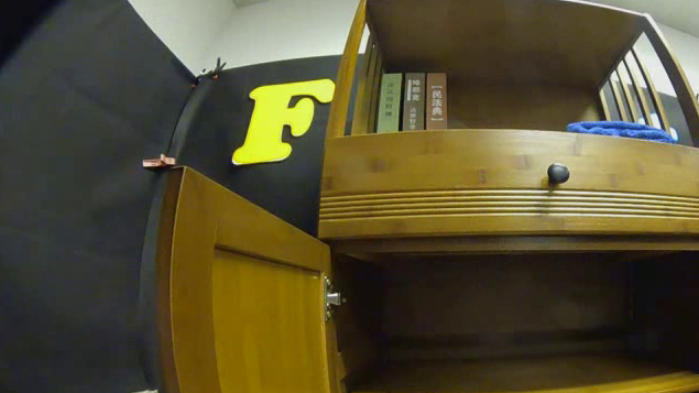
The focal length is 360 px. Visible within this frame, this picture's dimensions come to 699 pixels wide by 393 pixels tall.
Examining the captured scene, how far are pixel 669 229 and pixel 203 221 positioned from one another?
1.562ft

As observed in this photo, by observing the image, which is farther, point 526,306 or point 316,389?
point 526,306

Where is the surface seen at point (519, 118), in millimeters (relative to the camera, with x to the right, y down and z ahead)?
(422, -255, 838)

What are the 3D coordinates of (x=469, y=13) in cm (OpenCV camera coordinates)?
(20.6, -46.3, 64.0)

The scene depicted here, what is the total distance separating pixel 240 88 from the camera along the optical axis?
1.15 m

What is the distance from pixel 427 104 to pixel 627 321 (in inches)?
28.48

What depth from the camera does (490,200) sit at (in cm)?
38.6

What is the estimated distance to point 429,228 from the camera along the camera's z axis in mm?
393

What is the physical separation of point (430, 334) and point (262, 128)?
820 mm

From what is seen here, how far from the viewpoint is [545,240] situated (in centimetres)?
35.6

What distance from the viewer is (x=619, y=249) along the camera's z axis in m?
0.33

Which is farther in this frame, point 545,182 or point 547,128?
point 547,128

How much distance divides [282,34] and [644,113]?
4.294ft

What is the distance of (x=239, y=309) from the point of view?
0.20m

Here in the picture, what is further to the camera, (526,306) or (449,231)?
(526,306)

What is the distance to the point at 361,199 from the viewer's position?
430 millimetres

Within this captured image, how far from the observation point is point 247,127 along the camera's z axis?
107.1cm

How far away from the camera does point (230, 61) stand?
50.31 inches

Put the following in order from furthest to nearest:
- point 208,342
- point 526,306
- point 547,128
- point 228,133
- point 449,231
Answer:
1. point 228,133
2. point 547,128
3. point 526,306
4. point 449,231
5. point 208,342

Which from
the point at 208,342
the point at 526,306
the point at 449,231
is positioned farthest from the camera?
the point at 526,306

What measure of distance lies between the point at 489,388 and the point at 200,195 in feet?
1.52

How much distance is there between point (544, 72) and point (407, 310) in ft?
2.56

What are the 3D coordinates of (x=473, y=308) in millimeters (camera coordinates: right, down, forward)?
(265, 274, 688)
